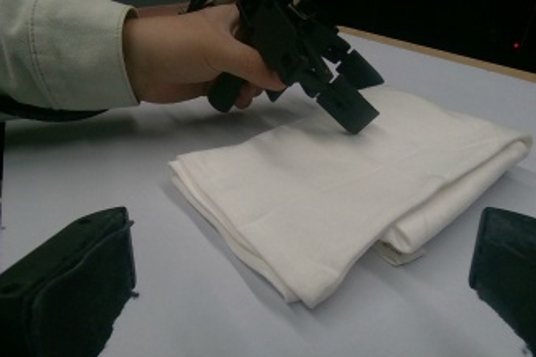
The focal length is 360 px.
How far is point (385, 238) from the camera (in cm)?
17.7
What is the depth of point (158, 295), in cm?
17.2
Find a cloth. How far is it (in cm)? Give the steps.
Location: (334, 188)
Edges: (223, 239), (523, 133)
Apparent size = √((523 − 223)² + (239 − 133)²) = 318 px
True size ≈ 19.7 cm
Depth = focal length × true size ÷ apparent size = 360 × 19.7 ÷ 318 = 22.3 cm
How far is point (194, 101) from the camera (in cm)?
36.8
